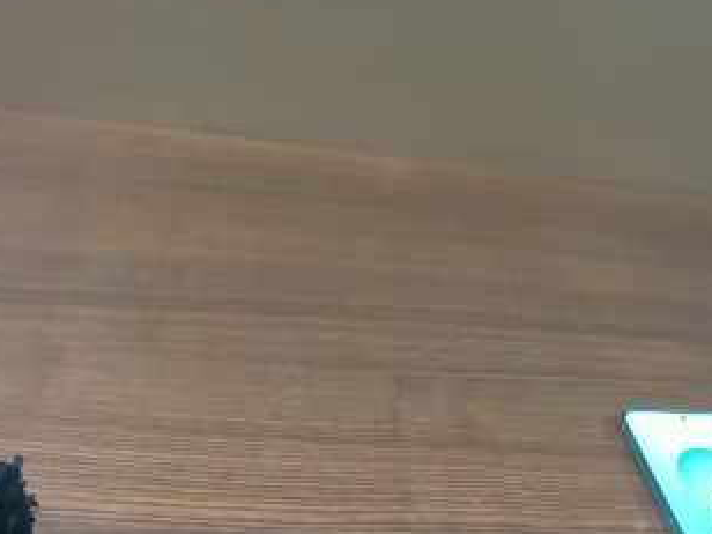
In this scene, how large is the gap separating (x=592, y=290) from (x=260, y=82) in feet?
1.005

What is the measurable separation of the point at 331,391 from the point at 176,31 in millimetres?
340

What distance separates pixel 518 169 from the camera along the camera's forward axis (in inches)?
25.82

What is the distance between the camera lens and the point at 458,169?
2.096 ft

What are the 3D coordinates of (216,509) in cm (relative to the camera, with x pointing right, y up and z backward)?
(-5.6, -9.8, -30.9)

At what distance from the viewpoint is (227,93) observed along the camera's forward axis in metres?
0.609

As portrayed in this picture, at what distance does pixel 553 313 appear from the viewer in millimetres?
469

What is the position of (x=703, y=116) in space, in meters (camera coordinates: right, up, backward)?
(0.305, 0.132, -0.636)

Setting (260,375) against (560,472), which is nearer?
(560,472)

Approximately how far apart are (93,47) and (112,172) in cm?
11.4

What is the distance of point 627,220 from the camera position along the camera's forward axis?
1.979ft

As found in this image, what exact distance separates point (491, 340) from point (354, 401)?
0.102 metres

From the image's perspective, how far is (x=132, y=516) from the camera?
301 mm

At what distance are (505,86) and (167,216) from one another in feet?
0.972

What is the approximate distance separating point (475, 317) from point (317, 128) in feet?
0.822

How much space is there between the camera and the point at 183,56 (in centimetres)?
59.1

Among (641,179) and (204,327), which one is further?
(641,179)

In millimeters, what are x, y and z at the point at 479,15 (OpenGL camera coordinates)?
(98, 199, -581)

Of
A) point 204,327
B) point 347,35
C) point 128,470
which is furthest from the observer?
point 347,35

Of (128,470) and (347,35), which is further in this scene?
(347,35)

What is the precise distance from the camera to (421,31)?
58.6 cm

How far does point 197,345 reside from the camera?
1.292 feet

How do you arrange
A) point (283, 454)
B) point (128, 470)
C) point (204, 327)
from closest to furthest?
point (128, 470)
point (283, 454)
point (204, 327)
